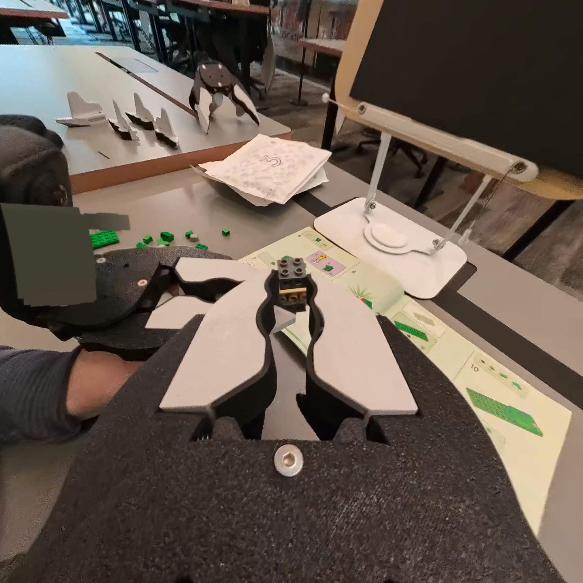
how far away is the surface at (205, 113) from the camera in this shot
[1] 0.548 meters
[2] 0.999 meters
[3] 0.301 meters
1
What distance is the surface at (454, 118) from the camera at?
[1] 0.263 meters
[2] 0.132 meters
1
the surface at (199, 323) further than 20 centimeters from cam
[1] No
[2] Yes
1
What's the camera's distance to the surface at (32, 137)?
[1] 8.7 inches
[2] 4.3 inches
2
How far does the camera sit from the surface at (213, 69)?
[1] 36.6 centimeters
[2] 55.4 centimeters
2
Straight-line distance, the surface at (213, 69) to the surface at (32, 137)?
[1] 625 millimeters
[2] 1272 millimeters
1
